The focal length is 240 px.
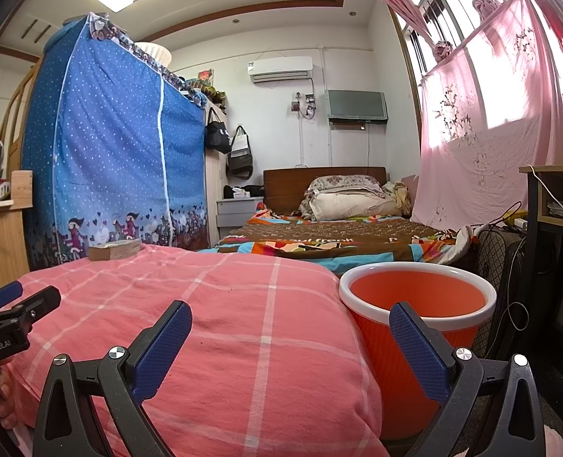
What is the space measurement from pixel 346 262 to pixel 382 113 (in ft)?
8.002

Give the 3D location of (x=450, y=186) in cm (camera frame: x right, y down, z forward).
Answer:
(110.7, -28.4, 125.8)

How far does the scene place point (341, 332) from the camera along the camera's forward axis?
23.7 centimetres

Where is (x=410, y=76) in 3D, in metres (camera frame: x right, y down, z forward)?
(1.148, -1.375, 1.579)

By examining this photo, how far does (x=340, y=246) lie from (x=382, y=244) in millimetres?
205

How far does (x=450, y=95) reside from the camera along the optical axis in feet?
3.625

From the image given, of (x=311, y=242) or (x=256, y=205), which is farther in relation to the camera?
(x=256, y=205)

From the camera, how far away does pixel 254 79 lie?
2545 millimetres

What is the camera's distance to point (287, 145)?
2.699 metres

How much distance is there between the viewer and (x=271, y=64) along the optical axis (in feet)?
7.938

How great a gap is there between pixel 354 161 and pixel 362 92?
88.4 centimetres

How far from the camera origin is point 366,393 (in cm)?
17.0

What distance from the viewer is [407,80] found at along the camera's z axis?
1659mm

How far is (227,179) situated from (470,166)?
2.465 m

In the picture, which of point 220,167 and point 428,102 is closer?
point 428,102

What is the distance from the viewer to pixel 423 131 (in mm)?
1561

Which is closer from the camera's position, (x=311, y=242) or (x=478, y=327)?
(x=478, y=327)

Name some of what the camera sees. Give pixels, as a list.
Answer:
- suitcase (494, 254)
- dark desk (533, 223)
